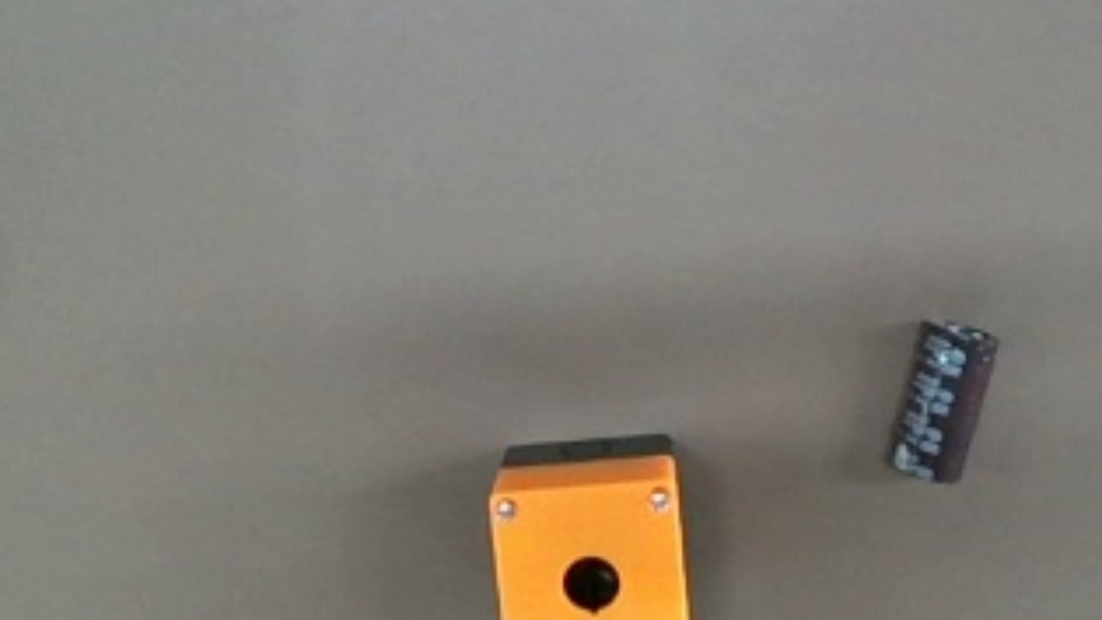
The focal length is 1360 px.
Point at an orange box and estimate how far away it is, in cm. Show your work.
Location: (585, 516)
Opposite edges: (497, 568), (682, 553)
Size in pixels = √((682 - 497)² + (568 - 553)²) = 186 px
True size ≈ 7.1 cm
Depth = focal length × true size / size in pixels = 1360 × 7.1 / 186 = 51.9 cm
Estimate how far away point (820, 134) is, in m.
0.556
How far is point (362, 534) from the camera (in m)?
0.587
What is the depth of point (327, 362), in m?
0.575
